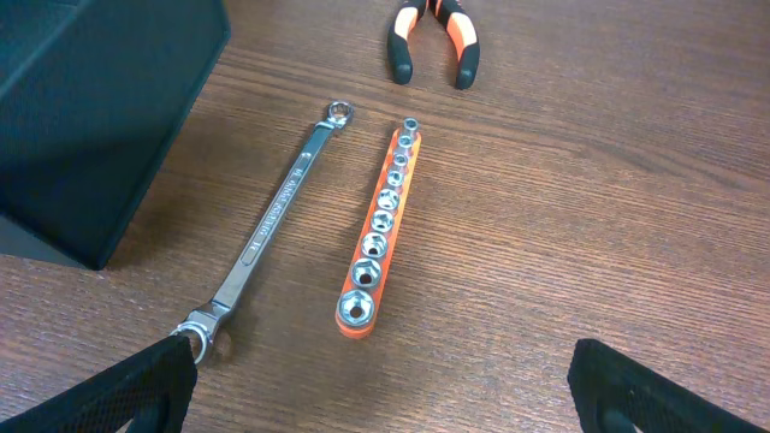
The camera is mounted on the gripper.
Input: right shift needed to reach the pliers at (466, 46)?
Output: Yes
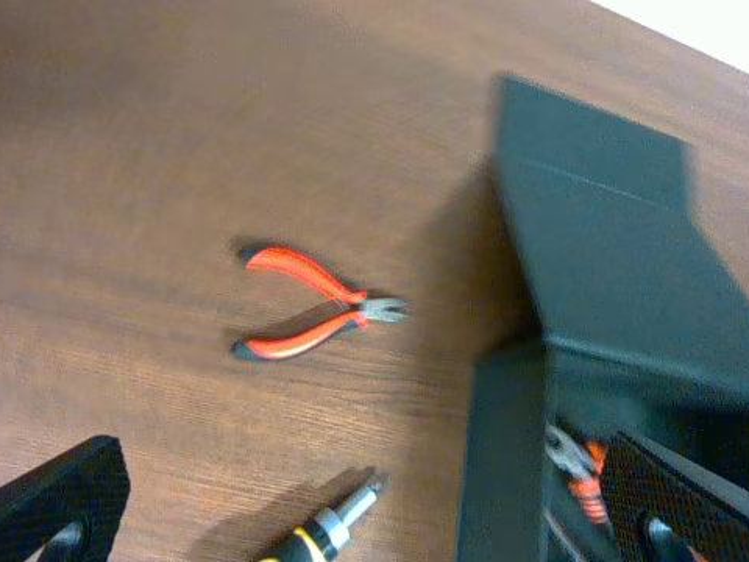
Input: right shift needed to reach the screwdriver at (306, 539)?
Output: No
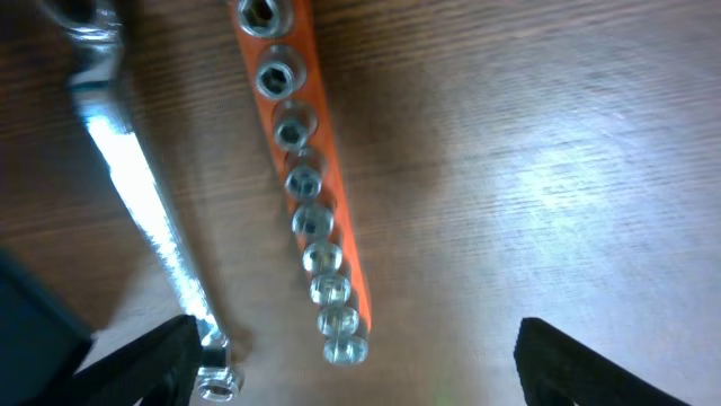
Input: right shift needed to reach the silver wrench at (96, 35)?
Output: No
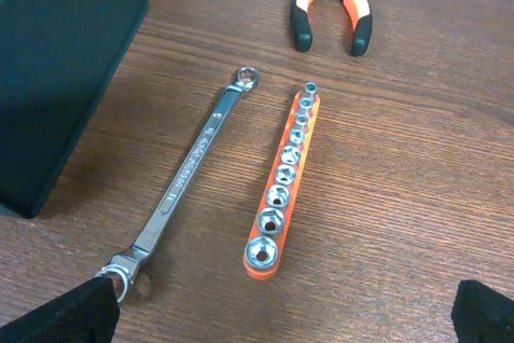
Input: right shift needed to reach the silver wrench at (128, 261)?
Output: No
